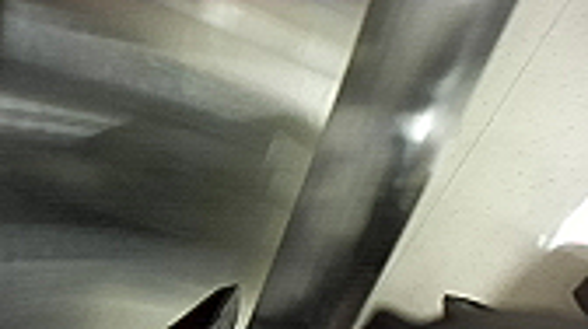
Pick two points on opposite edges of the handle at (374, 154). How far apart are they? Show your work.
Actual size ≈ 4.4 cm
Edge pixels: (327, 131), (424, 179)
Apparent size = √((424 − 327)² + (179 − 131)²) = 108 px
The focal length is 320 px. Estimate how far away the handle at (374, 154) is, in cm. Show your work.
Depth = focal length × actual size / apparent size = 320 × 4.4 / 108 = 13.0 cm
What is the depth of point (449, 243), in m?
0.817
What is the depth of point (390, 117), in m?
0.122
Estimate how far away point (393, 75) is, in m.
0.123
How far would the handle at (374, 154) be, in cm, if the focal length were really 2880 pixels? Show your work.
Depth = focal length × actual size / apparent size = 2880 × 4.4 / 108 = 117.3 cm
